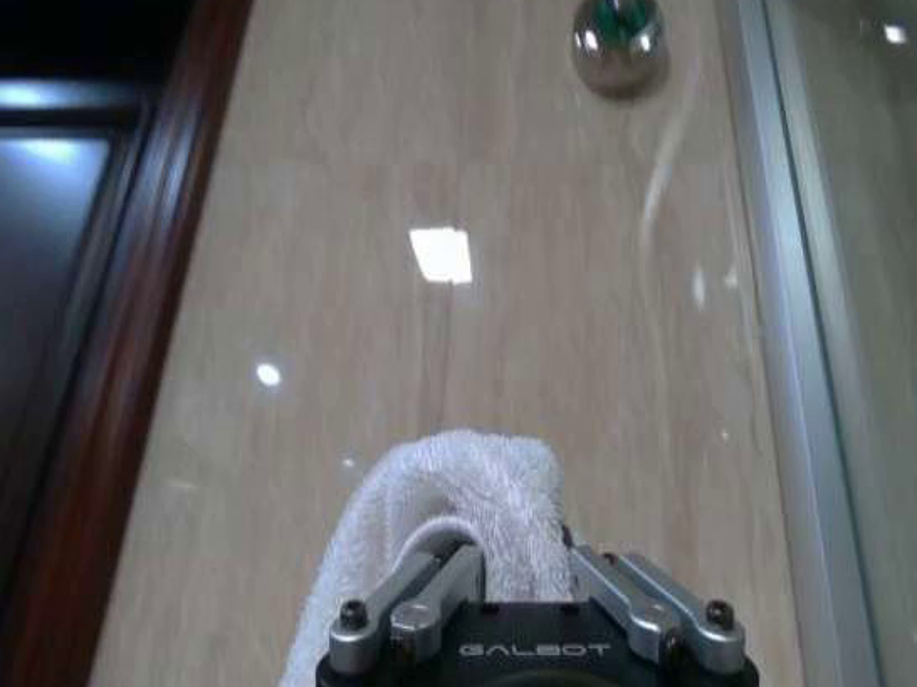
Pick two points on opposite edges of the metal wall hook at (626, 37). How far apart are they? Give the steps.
True span: about 8.2 cm
Edges: (573, 43), (662, 34)
Span in pixels = sqrt((662 - 573)^2 + (43 - 34)^2) = 89 px
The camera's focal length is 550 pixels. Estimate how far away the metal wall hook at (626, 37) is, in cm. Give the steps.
Distance = focal length * true span / span in pixels = 550 * 8.2 / 89 = 50.7 cm
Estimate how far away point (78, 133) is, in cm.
68.7
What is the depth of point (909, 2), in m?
0.48
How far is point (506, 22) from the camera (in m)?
0.56
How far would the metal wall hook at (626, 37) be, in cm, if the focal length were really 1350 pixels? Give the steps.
Distance = focal length * true span / span in pixels = 1350 * 8.2 / 89 = 124.4 cm
